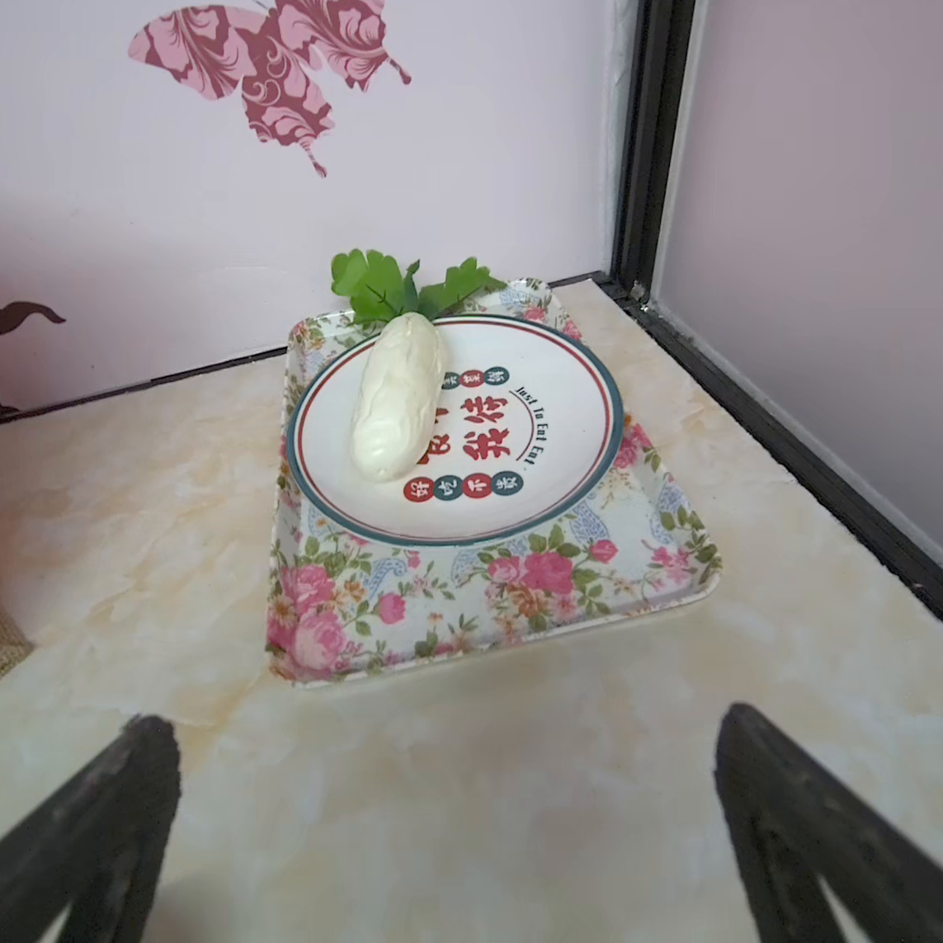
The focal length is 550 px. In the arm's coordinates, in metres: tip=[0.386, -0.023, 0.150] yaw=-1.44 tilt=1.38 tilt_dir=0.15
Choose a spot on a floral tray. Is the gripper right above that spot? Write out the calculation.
Floral tray: at (489, 622)
Where the gripper would land: below the picture
Offset right in the picture ≈ 0.005 m
Offset up in the picture ≈ 0.114 m
Picture right, in the arm's axes = (cos(yaw), sin(yaw)) = (cos(-1.44), sin(-1.44)) = (0.130, -0.991)
Picture up, in the arm's axes = (-sin(yaw), cos(yaw)) = (0.991, 0.130)
Move = offset right · picture right + offset up · picture up = 0.005 · (0.130, -0.991) + 0.114 · (0.991, 0.130) = (0.114, 0.010) m
Goal = tip + move = (0.386, -0.023) + (0.114, 0.010) = (0.500, -0.013) m
Distance to move = √(0.114² + 0.010²) = 0.114 m
Lined up (within 0.02 m)? 0.114 ≥ 0.02, so no
